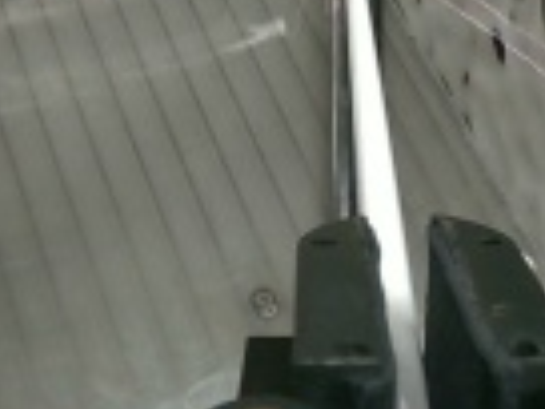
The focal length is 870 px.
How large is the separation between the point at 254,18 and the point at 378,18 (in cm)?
3.7

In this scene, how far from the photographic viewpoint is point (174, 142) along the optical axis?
23.7 cm

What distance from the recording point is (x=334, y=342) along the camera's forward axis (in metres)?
0.080

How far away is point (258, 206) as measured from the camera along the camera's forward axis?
0.752 feet

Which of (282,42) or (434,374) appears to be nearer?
(434,374)

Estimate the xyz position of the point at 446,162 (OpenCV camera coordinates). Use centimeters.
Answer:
(4.9, -1.2, 24.0)

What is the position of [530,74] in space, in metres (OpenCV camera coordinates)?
(0.063, -0.032, 0.209)

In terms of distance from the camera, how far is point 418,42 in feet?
0.842

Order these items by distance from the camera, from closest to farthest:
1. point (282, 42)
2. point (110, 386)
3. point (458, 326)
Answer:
point (458, 326) → point (110, 386) → point (282, 42)

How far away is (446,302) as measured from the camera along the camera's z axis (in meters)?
0.091

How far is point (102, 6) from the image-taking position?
0.847 feet

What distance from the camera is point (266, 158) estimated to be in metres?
0.236

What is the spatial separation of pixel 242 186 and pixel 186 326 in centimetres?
4.2

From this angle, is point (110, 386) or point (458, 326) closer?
point (458, 326)

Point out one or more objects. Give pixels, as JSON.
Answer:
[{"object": "thin white chopstick", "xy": [362, 110]}]

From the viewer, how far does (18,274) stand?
0.215m

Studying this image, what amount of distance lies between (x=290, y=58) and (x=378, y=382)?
0.187m

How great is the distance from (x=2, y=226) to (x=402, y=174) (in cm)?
10.5
